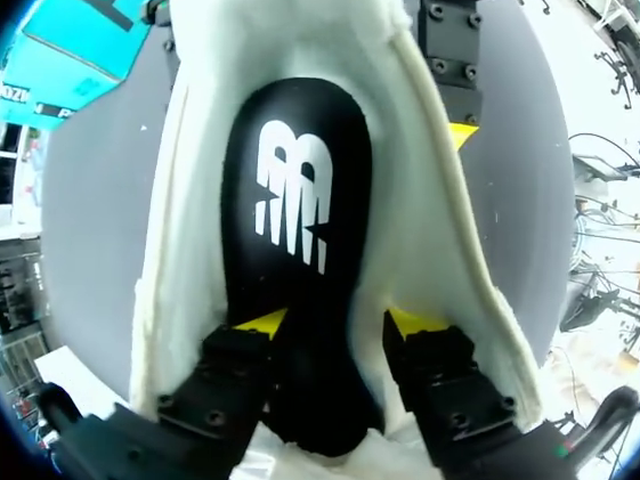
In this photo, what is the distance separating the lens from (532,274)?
0.119 m

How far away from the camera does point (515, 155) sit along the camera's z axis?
113 millimetres

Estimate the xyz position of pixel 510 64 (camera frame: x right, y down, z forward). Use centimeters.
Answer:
(14.7, -13.6, 10.2)

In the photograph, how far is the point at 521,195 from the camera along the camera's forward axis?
115 mm

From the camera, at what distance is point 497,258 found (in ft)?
0.399

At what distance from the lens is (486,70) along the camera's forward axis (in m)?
0.107

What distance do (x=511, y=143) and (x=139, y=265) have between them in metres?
0.285

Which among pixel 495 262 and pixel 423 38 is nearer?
pixel 423 38

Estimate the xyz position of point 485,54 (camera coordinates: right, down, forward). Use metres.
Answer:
(0.121, -0.137, 0.105)

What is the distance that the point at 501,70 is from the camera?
0.105 meters

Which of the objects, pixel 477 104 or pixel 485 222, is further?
pixel 485 222

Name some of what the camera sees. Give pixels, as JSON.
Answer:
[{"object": "smooth black insole", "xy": [297, 220]}, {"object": "shoe", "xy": [439, 209]}]

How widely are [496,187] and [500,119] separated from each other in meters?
0.049

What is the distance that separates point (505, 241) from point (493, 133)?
2.76 inches

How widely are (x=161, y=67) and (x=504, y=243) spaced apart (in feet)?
0.975

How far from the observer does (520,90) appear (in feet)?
0.344

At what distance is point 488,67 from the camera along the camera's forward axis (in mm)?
106
